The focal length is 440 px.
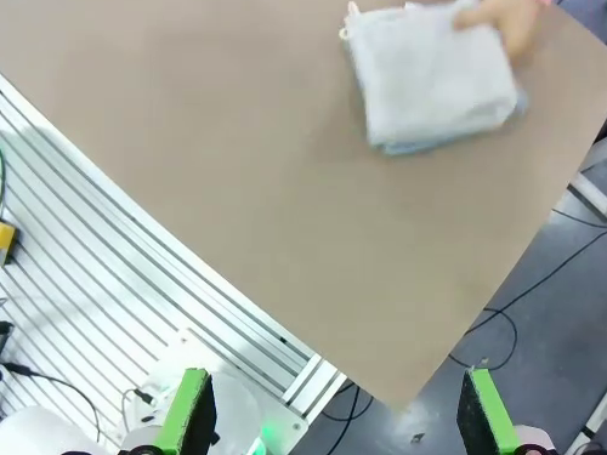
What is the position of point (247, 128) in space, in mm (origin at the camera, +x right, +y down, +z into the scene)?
(-70, -122, 530)

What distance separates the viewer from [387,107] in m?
0.470

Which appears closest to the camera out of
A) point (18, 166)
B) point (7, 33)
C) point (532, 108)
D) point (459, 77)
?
point (459, 77)

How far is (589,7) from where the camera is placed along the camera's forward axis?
4.646ft

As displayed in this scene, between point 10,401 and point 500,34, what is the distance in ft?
3.233

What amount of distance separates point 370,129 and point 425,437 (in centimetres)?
118.5

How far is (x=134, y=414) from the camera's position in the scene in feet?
1.916

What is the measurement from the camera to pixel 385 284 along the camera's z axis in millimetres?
493

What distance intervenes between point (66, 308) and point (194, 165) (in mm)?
371

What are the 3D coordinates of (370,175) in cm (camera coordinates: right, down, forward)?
(7.8, -6.2, 51.0)

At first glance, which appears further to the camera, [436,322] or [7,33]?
[7,33]

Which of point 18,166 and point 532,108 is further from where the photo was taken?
point 18,166

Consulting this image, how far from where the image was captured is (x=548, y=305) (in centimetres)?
129.6

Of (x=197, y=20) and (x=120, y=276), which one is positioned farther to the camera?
(x=120, y=276)

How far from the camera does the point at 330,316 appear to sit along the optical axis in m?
0.494

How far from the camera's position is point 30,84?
1.876ft

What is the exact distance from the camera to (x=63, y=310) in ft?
2.194

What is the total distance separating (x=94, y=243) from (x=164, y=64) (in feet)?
1.035

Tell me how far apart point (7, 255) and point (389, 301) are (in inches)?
26.90

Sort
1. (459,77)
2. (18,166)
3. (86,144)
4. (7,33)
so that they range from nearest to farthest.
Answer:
1. (459,77)
2. (86,144)
3. (7,33)
4. (18,166)

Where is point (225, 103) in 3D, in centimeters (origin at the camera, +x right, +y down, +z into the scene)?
(-10.0, -15.6, 53.6)

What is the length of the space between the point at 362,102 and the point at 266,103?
0.387 ft

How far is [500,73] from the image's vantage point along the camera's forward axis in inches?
17.74
